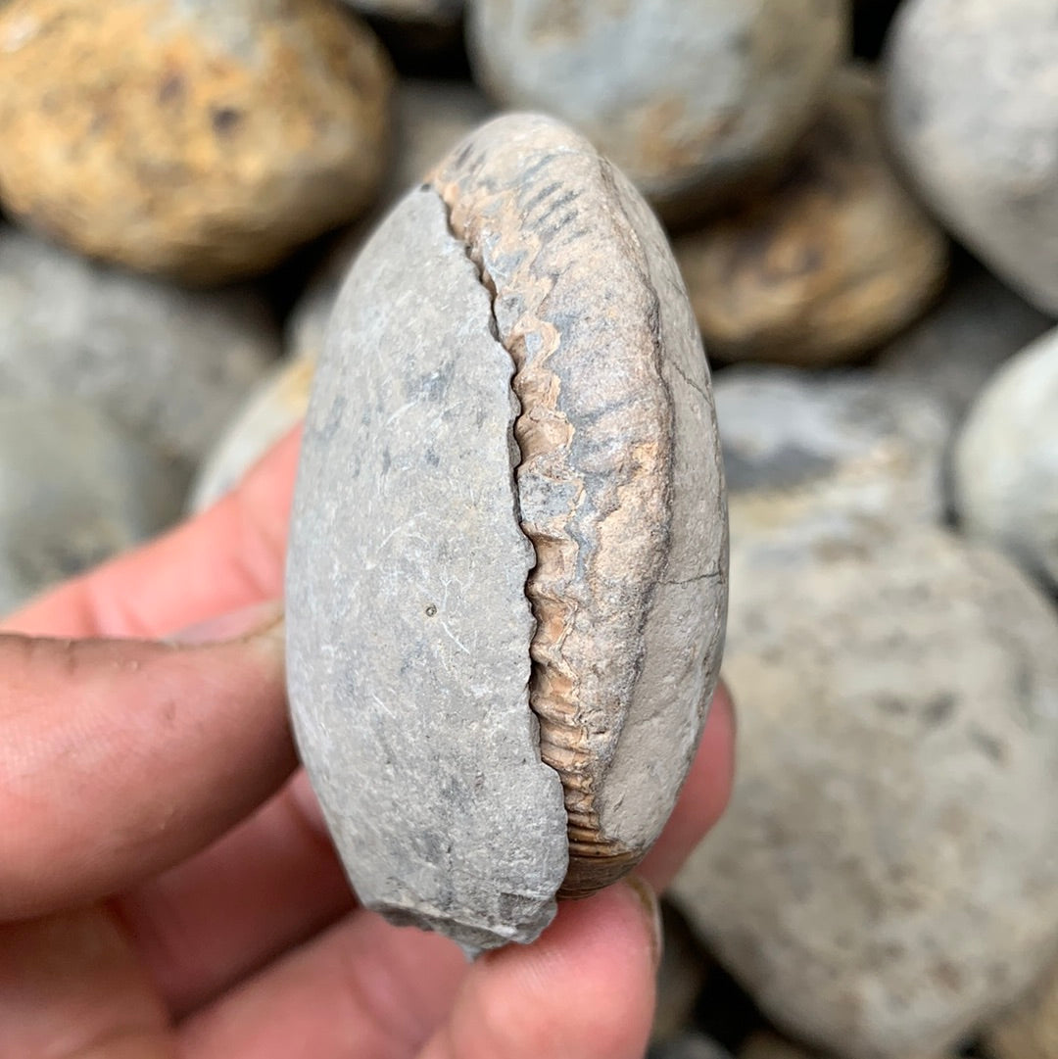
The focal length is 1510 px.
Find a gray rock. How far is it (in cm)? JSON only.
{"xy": [458, 535], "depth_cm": 12.0}
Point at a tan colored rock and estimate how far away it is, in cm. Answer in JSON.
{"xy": [818, 249], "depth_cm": 22.9}
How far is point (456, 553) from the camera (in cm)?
12.0
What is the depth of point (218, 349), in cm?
26.6
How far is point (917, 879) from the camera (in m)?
0.182
